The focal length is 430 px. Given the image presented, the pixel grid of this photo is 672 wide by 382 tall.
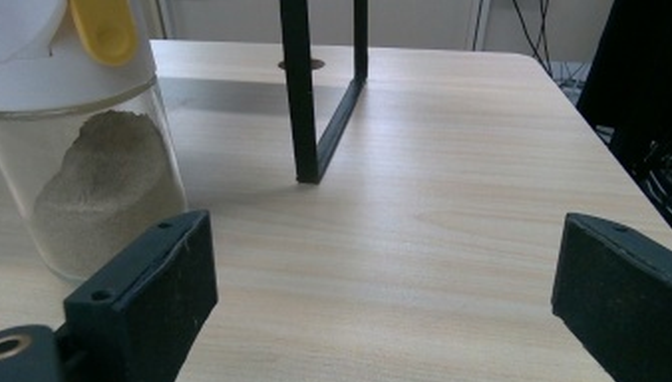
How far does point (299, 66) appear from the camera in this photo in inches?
11.09

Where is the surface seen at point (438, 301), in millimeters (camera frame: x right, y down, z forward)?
(55, 60, 232)

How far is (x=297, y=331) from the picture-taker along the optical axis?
0.216m

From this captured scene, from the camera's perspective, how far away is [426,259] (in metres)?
0.260

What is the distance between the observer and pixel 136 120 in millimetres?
214

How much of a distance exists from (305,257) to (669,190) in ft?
3.679

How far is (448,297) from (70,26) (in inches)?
8.58

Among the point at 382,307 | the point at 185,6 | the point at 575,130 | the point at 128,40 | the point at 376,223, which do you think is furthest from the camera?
the point at 185,6

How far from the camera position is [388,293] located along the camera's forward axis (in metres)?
0.237

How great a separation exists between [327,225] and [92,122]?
148 mm

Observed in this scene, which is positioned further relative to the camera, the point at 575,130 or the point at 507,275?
the point at 575,130

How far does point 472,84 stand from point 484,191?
24.4cm

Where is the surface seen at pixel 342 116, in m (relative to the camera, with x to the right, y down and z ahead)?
(0.007, -0.074, 0.432)

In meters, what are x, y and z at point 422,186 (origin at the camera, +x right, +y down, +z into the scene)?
(0.066, -0.004, 0.330)

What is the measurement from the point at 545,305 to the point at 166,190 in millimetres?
216

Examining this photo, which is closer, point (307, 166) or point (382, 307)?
point (382, 307)

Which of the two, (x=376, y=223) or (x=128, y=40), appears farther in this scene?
(x=376, y=223)

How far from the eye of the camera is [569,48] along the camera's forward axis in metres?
1.411

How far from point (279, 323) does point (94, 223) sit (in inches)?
4.20

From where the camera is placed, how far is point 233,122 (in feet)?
1.404

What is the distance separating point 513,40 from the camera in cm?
141.4

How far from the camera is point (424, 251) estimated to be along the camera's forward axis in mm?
266

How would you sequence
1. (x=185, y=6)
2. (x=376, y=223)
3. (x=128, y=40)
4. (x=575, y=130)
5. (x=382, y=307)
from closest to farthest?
(x=128, y=40), (x=382, y=307), (x=376, y=223), (x=575, y=130), (x=185, y=6)
